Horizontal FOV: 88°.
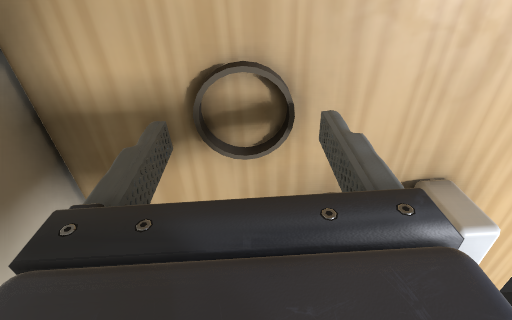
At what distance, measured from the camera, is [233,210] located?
0.075 m

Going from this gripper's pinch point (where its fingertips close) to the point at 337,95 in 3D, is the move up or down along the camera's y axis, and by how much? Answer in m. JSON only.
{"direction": "up", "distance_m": 0.027}

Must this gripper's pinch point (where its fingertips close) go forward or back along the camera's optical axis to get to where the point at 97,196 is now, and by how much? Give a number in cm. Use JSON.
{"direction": "back", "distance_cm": 6.1}

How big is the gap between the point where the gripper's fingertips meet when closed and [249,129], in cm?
3.5

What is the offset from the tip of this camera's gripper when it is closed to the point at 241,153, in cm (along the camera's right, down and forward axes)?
(-0.4, 1.3, 3.5)

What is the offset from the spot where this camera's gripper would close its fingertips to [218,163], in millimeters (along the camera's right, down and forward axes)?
(-23, 21, 51)

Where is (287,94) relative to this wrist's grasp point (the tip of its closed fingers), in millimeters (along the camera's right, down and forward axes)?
(27, -24, 8)

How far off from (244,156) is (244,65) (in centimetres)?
6.6

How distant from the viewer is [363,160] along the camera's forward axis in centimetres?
11.2

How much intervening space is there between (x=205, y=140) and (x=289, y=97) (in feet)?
0.215

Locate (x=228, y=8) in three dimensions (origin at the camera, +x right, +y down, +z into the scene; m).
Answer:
(-0.016, -0.088, 0.153)

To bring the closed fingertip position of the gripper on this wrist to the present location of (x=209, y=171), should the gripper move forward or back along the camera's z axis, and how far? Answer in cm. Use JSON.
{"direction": "forward", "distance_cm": 5.6}

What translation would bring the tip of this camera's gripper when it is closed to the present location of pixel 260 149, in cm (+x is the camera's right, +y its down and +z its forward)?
(1.0, 1.0, 3.6)

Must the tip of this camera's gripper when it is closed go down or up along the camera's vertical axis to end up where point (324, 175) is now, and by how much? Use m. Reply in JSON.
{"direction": "down", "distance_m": 0.031}

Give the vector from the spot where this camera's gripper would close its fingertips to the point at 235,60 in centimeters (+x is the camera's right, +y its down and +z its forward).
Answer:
(-0.6, -4.6, 0.7)

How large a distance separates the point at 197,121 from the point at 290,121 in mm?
63

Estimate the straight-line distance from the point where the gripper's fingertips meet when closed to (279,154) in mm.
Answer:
56

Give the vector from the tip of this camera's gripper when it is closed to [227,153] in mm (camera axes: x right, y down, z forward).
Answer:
(-14, 13, 32)

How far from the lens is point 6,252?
6.38 inches

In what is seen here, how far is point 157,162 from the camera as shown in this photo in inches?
5.47
